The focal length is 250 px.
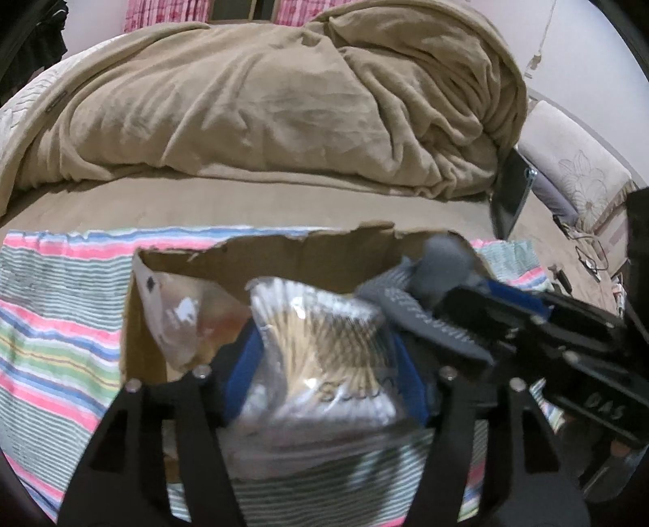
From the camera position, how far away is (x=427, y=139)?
0.359 metres

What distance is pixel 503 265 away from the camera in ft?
1.026

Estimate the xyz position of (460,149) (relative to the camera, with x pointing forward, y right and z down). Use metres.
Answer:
(0.386, 0.262, -0.215)

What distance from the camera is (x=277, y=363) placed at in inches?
3.67

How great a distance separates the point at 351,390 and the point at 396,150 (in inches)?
13.50

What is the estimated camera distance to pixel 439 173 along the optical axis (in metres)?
0.384

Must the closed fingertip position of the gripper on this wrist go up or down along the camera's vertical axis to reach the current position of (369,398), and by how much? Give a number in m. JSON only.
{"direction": "down", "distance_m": 0.022}

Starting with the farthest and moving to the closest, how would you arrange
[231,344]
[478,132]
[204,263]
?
[478,132]
[204,263]
[231,344]

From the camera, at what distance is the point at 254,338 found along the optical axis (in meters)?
0.093

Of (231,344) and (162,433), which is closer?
(162,433)

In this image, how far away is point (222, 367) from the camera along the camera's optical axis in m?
0.075

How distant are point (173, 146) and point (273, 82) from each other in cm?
15.8

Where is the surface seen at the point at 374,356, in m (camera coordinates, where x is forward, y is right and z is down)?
(0.103, 0.023, 0.042)

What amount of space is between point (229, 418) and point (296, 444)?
0.103ft

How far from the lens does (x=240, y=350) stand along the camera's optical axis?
8.3 cm

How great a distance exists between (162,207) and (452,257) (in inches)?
12.28

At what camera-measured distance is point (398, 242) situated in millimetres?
180

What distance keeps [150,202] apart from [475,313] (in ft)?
1.157

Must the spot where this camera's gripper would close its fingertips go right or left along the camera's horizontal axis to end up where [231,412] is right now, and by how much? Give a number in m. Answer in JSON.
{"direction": "left", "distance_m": 0.029}

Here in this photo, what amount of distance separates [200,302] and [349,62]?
42.3 centimetres

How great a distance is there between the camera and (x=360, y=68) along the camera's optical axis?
12.04 inches

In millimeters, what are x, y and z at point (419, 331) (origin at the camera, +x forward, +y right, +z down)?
(100, 42, 30)

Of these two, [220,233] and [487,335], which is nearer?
[487,335]

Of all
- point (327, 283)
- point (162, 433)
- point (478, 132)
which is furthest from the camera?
point (478, 132)

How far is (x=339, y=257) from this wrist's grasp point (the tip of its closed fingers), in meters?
0.059

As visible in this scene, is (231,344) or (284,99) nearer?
(231,344)

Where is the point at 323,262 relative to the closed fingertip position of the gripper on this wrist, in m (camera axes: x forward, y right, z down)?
(0.042, 0.001, -0.034)
